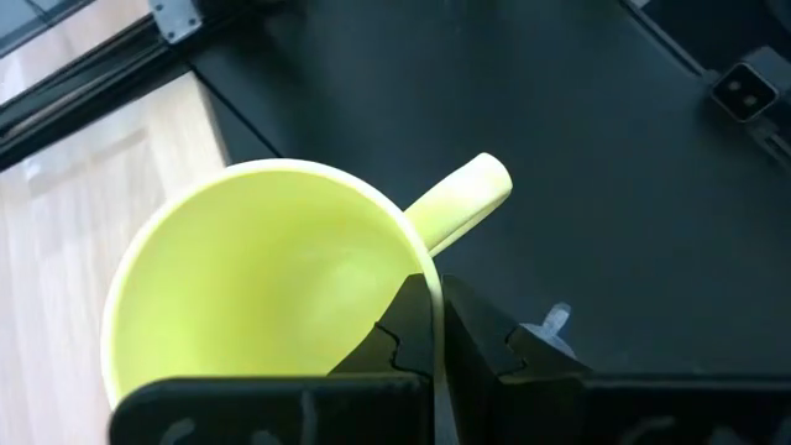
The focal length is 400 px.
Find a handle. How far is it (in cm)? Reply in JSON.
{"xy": [460, 202], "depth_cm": 10.7}
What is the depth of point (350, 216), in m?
0.13
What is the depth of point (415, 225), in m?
0.11
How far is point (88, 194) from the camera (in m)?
0.29
